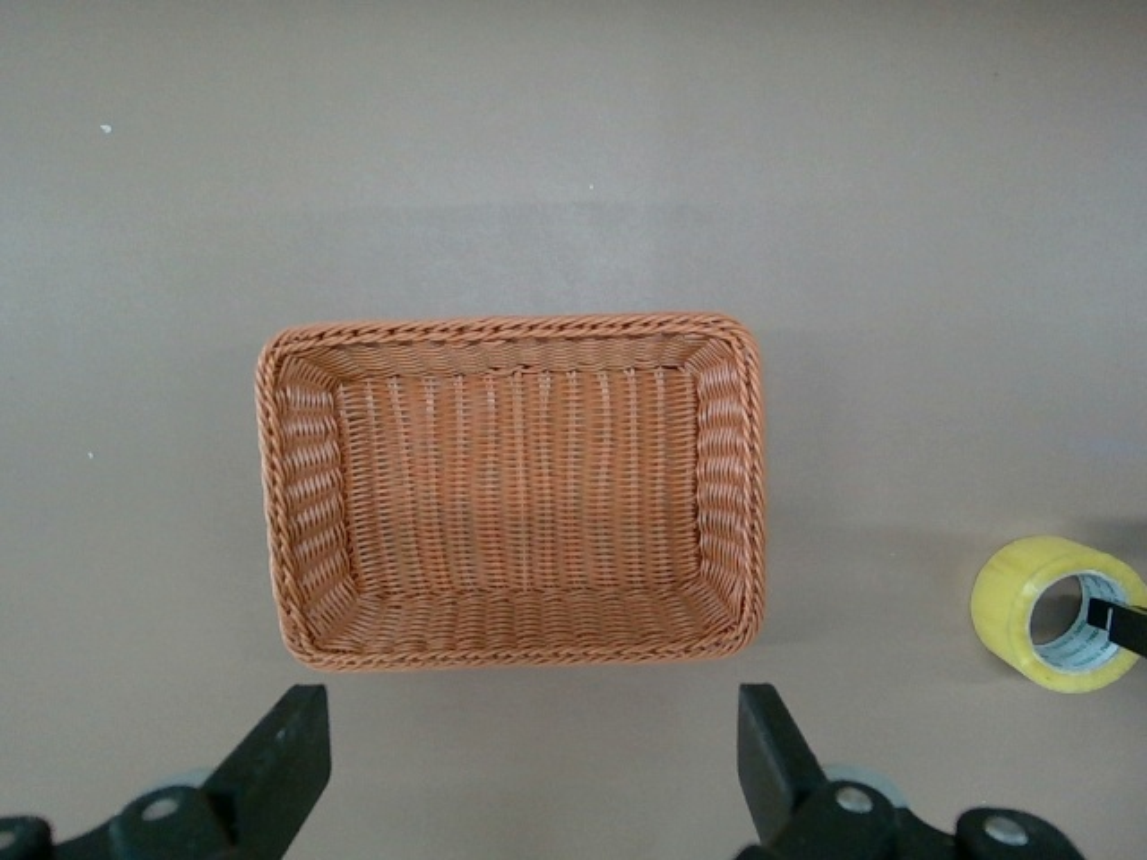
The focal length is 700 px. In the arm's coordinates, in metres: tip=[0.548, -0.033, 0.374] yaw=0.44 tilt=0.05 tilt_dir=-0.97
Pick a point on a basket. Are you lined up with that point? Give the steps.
Basket: at (499, 491)
Going straight down, the gripper lands at: (562, 454)
Error right in the image ≈ -0.049 m
Error up in the image ≈ -0.028 m
Image right, in the arm's axes = (cos(yaw), sin(yaw)) = (cos(0.44), sin(0.44)) = (0.905, 0.426)
Image up, in the arm's axes = (-sin(yaw), cos(yaw)) = (-0.426, 0.905)
Move = error right · image right + error up · image up = -0.049 · (0.905, 0.426) + (-0.028) · (-0.426, 0.905) = (-0.032, -0.046) m
Target = tip + move = (0.548, -0.033) + (-0.032, -0.046) = (0.516, -0.079) m
Length of the move = √((-0.032)² + (-0.046)²) = 0.056 m
Lined up (within 0.02 m)? 0.056 ≥ 0.02, so no
